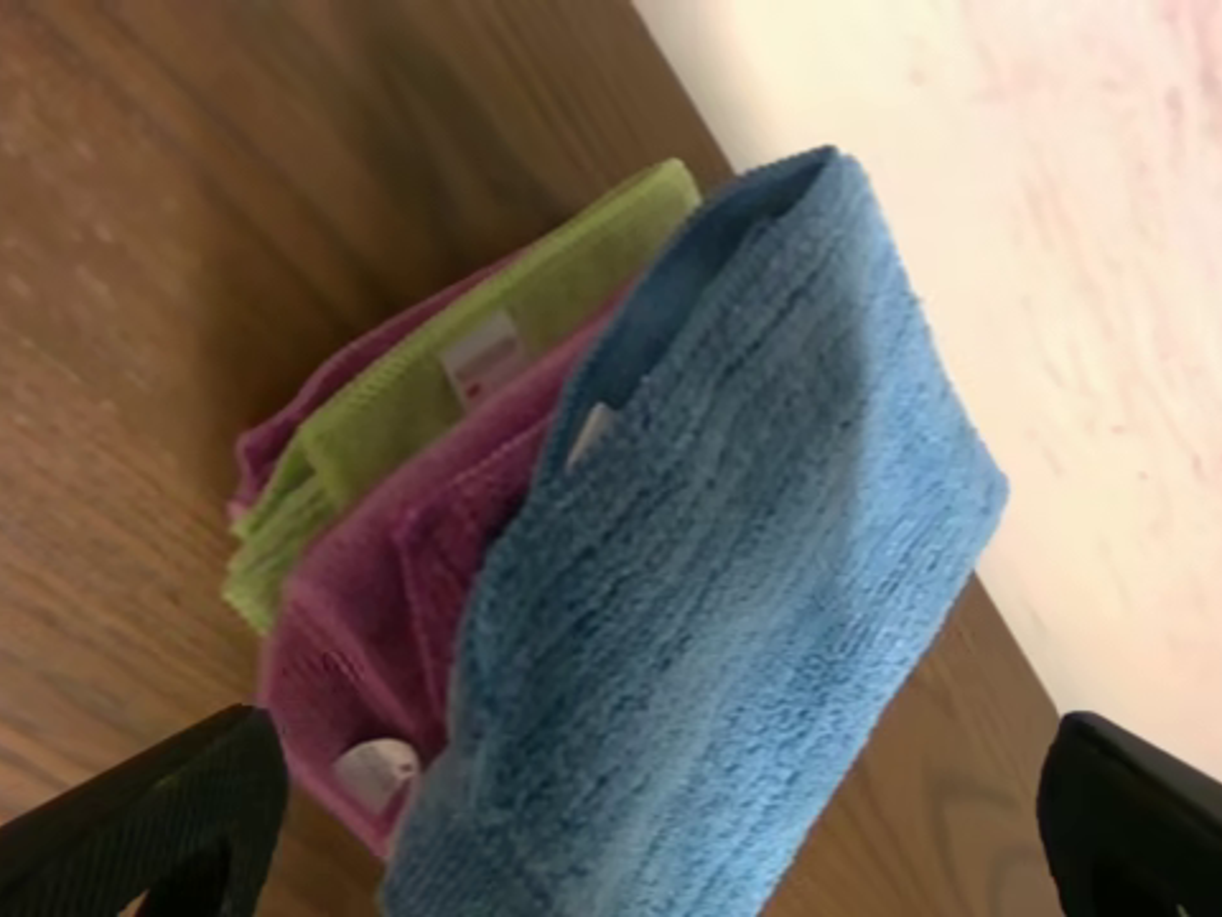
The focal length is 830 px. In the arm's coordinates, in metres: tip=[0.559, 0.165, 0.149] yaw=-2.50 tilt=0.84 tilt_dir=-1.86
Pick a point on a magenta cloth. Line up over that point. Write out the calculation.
Magenta cloth: at (375, 597)
Spot straight below the gripper: (341, 627)
Error right in the image: about 0.006 m
Error up in the image: about 0.006 m
Image right, in the arm's axes = (cos(yaw), sin(yaw)) = (cos(-2.50), sin(-2.50)) = (-0.801, -0.598)
Image up, in the arm's axes = (-sin(yaw), cos(yaw)) = (0.598, -0.801)
Move = error right * image right + error up * image up = 0.006 * (-0.801, -0.598) + 0.006 * (0.598, -0.801) = (-0.001, -0.008) m
Goal = tip + move = (0.559, 0.165) + (-0.001, -0.008) = (0.558, 0.157) m
Distance to move = sqrt((-0.001)^2 + (-0.008)^2) = 0.008 m
Lined up before moving (within 0.02 m)? 0.008 < 0.02, so yes
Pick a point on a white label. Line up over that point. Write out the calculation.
White label: at (487, 357)
Spot straight below the gripper: (341, 627)
Error right in the image: about 0.038 m
Error up in the image: about 0.058 m
Image right, in the arm's axes = (cos(yaw), sin(yaw)) = (cos(-2.50), sin(-2.50)) = (-0.801, -0.598)
Image up, in the arm's axes = (-sin(yaw), cos(yaw)) = (0.598, -0.801)
Move = error right * image right + error up * image up = 0.038 * (-0.801, -0.598) + 0.058 * (0.598, -0.801) = (0.004, -0.069) m
Goal = tip + move = (0.559, 0.165) + (0.004, -0.069) = (0.563, 0.096) m
Distance to move = sqrt(0.004^2 + (-0.069)^2) = 0.069 m
Lined up before moving (within 0.02 m)? 0.069 >= 0.02, so no
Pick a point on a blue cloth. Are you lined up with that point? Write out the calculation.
Blue cloth: at (726, 574)
Spot straight below the gripper: (341, 627)
Error right in the image: about 0.058 m
Error up in the image: about 0.011 m
Image right, in the arm's axes = (cos(yaw), sin(yaw)) = (cos(-2.50), sin(-2.50)) = (-0.801, -0.598)
Image up, in the arm's axes = (-sin(yaw), cos(yaw)) = (0.598, -0.801)
Move = error right * image right + error up * image up = 0.058 * (-0.801, -0.598) + 0.011 * (0.598, -0.801) = (-0.040, -0.043) m
Goal = tip + move = (0.559, 0.165) + (-0.040, -0.043) = (0.519, 0.122) m
Distance to move = sqrt((-0.040)^2 + (-0.043)^2) = 0.059 m
Lined up (within 0.02 m)? 0.059 >= 0.02, so no
